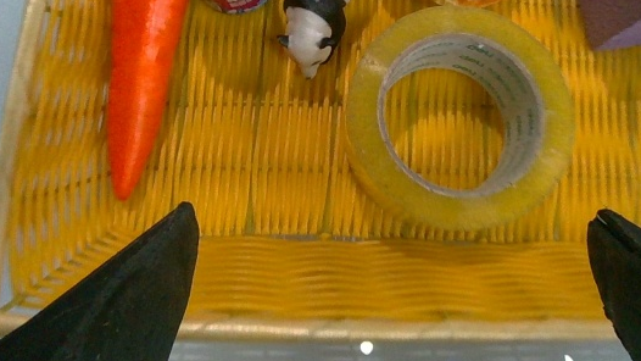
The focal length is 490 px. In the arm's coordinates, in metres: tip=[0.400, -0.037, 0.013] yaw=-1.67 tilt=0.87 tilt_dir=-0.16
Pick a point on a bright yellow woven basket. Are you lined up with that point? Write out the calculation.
Bright yellow woven basket: at (260, 177)
Spot straight below the gripper: (337, 263)
Gap right in the picture ≈ -0.042 m
Gap up in the picture ≈ 0.046 m
Picture right, in the arm's axes = (cos(yaw), sin(yaw)) = (cos(-1.67), sin(-1.67)) = (-0.099, -0.995)
Picture up, in the arm's axes = (-sin(yaw), cos(yaw)) = (0.995, -0.099)
Move = gap right × picture right + gap up × picture up = -0.042 × (-0.099, -0.995) + 0.046 × (0.995, -0.099) = (0.050, 0.037) m
Goal = tip + move = (0.400, -0.037) + (0.050, 0.037) = (0.450, 0.000) m
Distance to move = √(0.050² + 0.037²) = 0.062 m
Lined up (within 0.02 m)? 0.062 ≥ 0.02, so no
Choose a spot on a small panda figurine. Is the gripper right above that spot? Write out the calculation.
Small panda figurine: at (319, 5)
Spot straight below the gripper: (337, 263)
Gap right in the picture ≈ -0.013 m
Gap up in the picture ≈ 0.121 m
Picture right, in the arm's axes = (cos(yaw), sin(yaw)) = (cos(-1.67), sin(-1.67)) = (-0.099, -0.995)
Picture up, in the arm's axes = (-sin(yaw), cos(yaw)) = (0.995, -0.099)
Move = gap right × picture right + gap up × picture up = -0.013 × (-0.099, -0.995) + 0.121 × (0.995, -0.099) = (0.122, 0.001) m
Goal = tip + move = (0.400, -0.037) + (0.122, 0.001) = (0.522, -0.036) m
Distance to move = √(0.122² + 0.001²) = 0.122 m
Lined up (within 0.02 m)? 0.122 ≥ 0.02, so no
